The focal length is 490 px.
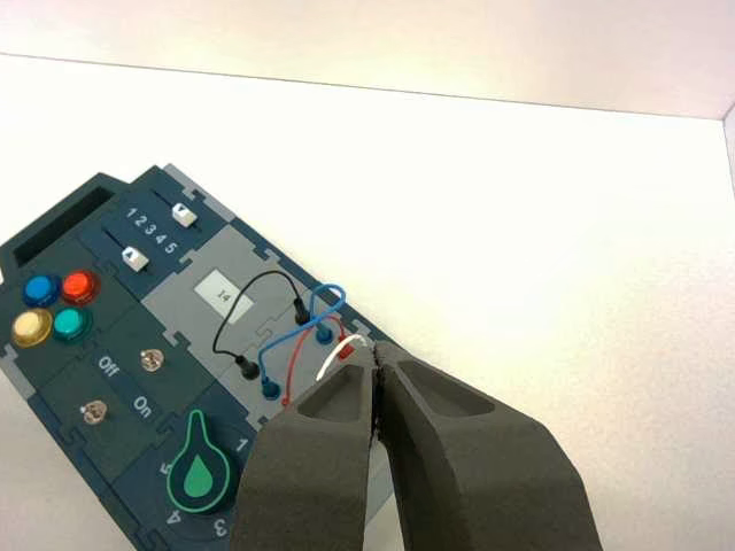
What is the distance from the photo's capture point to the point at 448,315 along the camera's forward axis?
47.0 cm

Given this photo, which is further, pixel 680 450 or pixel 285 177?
pixel 285 177

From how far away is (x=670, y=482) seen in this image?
39.9 centimetres

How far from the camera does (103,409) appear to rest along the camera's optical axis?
35.2cm

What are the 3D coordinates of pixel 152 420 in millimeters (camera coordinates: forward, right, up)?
(350, -157, -106)

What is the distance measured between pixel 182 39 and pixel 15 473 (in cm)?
51.5

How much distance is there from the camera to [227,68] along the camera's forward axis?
62.7 centimetres

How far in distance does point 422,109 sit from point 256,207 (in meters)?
0.233

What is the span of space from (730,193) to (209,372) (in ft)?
1.786

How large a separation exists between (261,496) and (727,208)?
0.595 meters

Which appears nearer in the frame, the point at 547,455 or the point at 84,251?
the point at 547,455

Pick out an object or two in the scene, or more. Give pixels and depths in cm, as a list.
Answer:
- box [109, 333]: 38.2 cm

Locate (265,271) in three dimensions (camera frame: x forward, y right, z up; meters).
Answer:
(0.401, -0.084, 0.003)

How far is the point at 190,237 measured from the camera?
1.388 ft

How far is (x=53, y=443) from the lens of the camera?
1.396ft

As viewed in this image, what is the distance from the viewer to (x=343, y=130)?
0.582 m

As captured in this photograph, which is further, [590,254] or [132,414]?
[590,254]

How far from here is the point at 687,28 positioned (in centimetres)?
48.0
